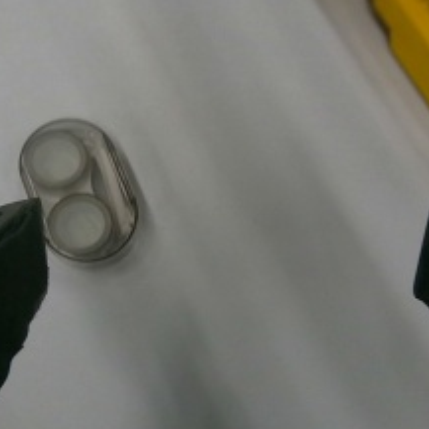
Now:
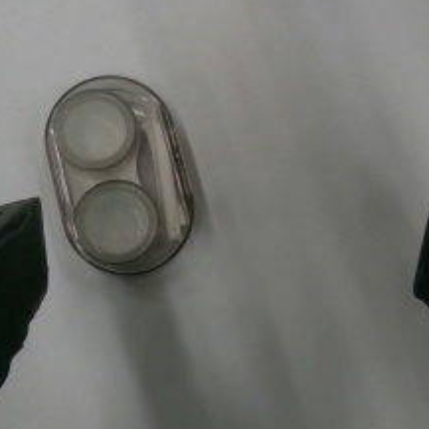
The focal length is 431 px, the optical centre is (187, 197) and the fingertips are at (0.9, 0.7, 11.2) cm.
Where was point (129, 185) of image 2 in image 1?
[87, 196]
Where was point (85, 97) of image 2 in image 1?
[47, 137]
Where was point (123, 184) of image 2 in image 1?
[82, 196]
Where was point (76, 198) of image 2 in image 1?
[47, 211]
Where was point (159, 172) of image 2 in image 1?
[108, 186]
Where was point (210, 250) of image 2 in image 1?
[155, 240]
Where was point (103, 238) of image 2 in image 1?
[71, 237]
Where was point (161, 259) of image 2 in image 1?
[115, 248]
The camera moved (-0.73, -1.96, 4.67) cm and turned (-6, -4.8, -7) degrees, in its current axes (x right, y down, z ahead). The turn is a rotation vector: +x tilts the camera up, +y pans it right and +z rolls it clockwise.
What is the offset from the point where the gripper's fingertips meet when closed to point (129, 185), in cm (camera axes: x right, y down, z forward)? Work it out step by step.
In image 1: (87, 196)
Lens distortion: small
Without the rotation = (87, 196) rotated by (6, 4.8, 7) degrees = (127, 141)
Disparity in y = 141 - 185 = -44 px
Pixels from centre = 141 - 197 = -56 px
Depth = (focal length * move down - pixels from centre * move ahead) / disparity = (431 * (-1.96) - (-56) * 4.67) / (-44) = (-844.76 - (-261.52)) / (-44) = -583.24 / (-44) = 13.3 cm
Right of the camera = (x - centre x) * depth / focal length = (129 - 187) * 13.3 / 431 = -1.8 cm
Down from the camera = (y - centre y) * depth / focal length = (185 - 197) * 13.3 / 431 = -0.4 cm
From the fingertips = (right, down, depth) - fingertips = (-1.8, -0.4, 13.3) - (0.9, 0.7, 11.2) = (-2.7, -1.1, 2.1) cm
Would closing now pinch that exact spot? no
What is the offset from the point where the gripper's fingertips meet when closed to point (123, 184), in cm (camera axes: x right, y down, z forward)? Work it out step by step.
In image 1: (82, 196)
Lens distortion: small
Without the rotation = (82, 196) rotated by (6, 4.8, 7) degrees = (123, 141)
Disparity in y = 141 - 184 = -43 px
Pixels from centre = 141 - 197 = -56 px
Depth = (focal length * move down - pixels from centre * move ahead) / disparity = (431 * (-1.96) - (-56) * 4.67) / (-43) = (-844.76 - (-261.52)) / (-43) = -583.24 / (-43) = 13.6 cm
Right of the camera = (x - centre x) * depth / focal length = (123 - 187) * 13.6 / 431 = -2.0 cm
Down from the camera = (y - centre y) * depth / focal length = (184 - 197) * 13.6 / 431 = -0.4 cm
From the fingertips = (right, down, depth) - fingertips = (-2.0, -0.4, 13.6) - (0.9, 0.7, 11.2) = (-2.9, -1.1, 2.4) cm
Would closing now pinch that exact spot? no
